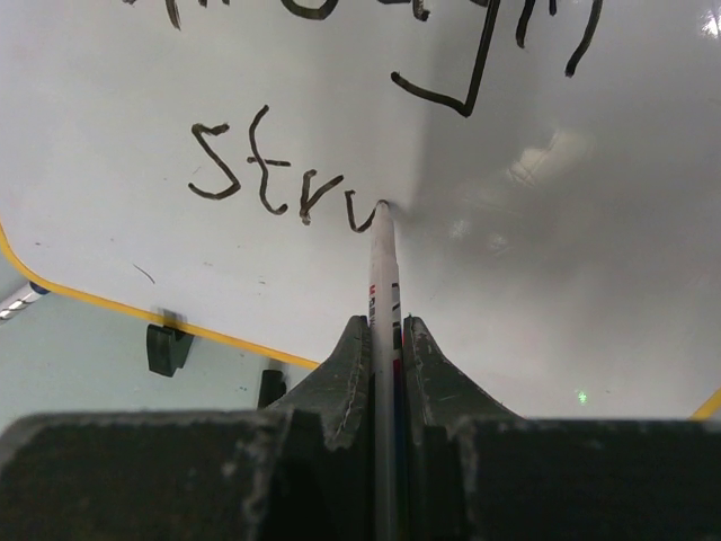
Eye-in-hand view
Looking at this photo, what's the depth of pixel <407, 210>? Report lengths in centimeters. Round it. Around 18 cm.
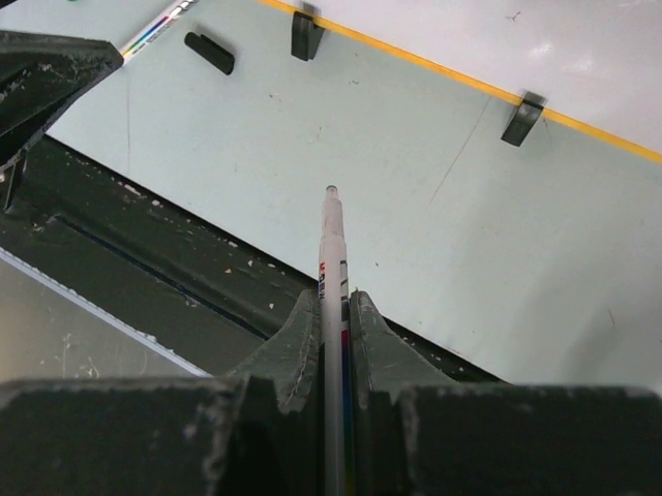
Looking at this photo, what's the depth of pixel <448, 107>? Report lengths in centimeters. Round it. Around 30 cm.
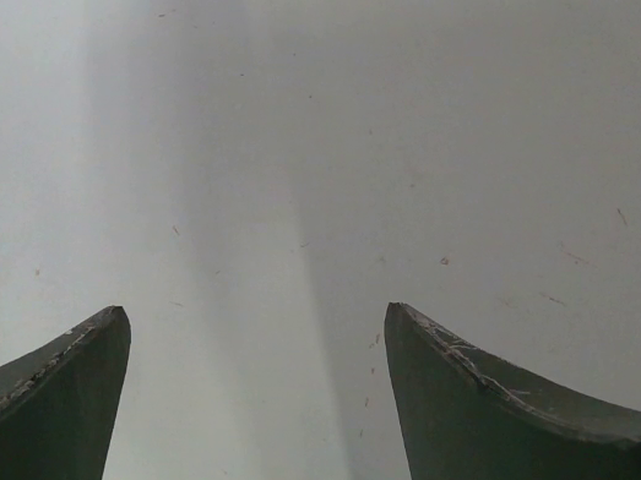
Looking at this photo, what's the depth of pixel <156, 126>? Report lengths in centimeters. Round it. Around 31 cm.
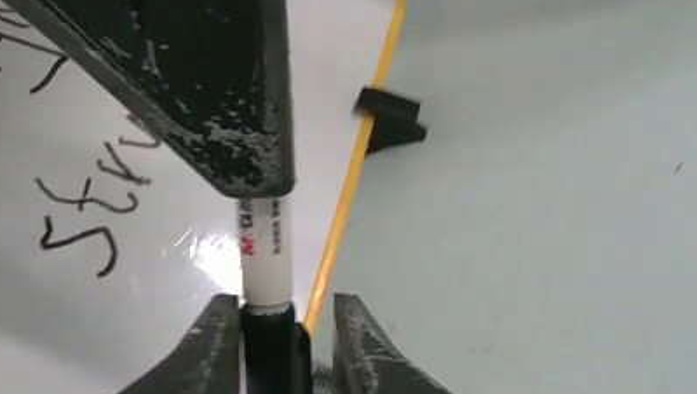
Looking at this photo, what's the depth of pixel <405, 255>? Report lengths in centimeters. Round it. Around 35 cm.
